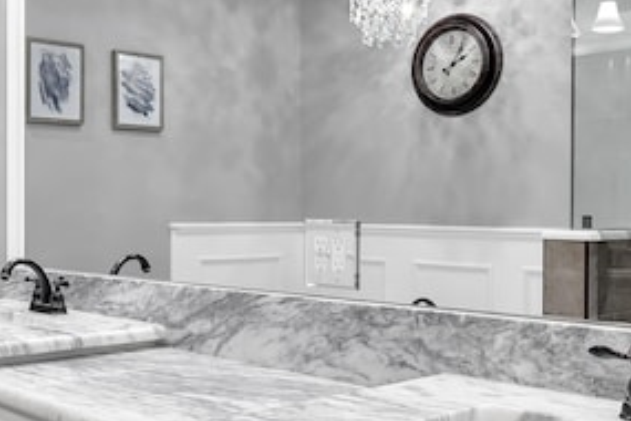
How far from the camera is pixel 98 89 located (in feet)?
7.49

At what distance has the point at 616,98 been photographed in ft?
4.45

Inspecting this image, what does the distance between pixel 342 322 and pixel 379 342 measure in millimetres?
106

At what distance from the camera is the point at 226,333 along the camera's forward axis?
1967 mm

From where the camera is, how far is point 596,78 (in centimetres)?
138

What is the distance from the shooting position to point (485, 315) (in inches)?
60.1

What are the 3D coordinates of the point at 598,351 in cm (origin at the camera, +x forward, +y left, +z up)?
(125, -40, -20)

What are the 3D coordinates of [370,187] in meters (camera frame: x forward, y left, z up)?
(1.65, -0.10, 0.04)

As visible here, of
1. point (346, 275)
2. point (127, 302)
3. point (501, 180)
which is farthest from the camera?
point (127, 302)

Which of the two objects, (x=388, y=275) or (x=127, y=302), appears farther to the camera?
(x=127, y=302)

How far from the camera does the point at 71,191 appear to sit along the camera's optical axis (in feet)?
8.05

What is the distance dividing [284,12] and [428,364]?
0.79 m

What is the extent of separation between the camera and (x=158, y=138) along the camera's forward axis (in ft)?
6.94

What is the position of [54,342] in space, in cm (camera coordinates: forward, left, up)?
(182, 58, -29)

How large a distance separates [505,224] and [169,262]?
0.99 meters

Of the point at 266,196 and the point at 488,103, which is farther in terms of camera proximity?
the point at 266,196

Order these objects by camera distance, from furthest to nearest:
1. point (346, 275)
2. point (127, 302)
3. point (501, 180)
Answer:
1. point (127, 302)
2. point (346, 275)
3. point (501, 180)

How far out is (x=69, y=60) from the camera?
2.42m

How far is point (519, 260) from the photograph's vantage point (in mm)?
1488

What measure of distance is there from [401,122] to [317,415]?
25.3 inches

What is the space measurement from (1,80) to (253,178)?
130 cm

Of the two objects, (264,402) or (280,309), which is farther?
(280,309)

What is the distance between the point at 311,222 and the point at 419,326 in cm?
32
